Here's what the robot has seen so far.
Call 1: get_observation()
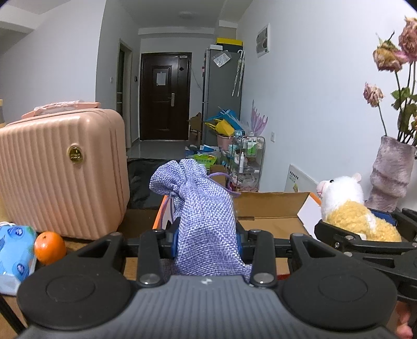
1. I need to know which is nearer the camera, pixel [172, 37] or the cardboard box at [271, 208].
the cardboard box at [271, 208]
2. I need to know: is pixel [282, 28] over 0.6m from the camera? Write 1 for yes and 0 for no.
1
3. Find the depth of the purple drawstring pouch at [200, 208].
0.12m
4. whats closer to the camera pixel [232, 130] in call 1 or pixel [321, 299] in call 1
pixel [321, 299] in call 1
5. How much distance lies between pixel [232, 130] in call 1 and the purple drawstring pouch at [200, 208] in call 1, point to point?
2.35m
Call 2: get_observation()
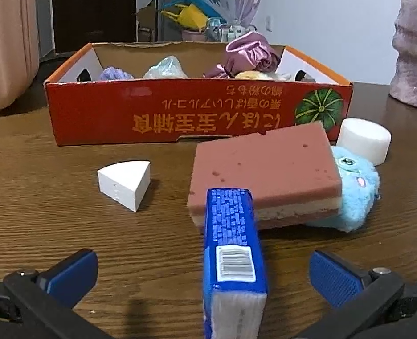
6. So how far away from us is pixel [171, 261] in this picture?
0.21m
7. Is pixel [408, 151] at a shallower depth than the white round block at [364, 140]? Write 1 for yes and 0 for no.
0
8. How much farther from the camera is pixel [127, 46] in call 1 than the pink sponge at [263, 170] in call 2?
2.59m
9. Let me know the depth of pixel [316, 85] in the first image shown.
0.99m
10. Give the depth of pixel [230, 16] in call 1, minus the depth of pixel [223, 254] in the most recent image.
2.37m
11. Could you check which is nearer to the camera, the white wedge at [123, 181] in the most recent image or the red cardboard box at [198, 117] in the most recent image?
the white wedge
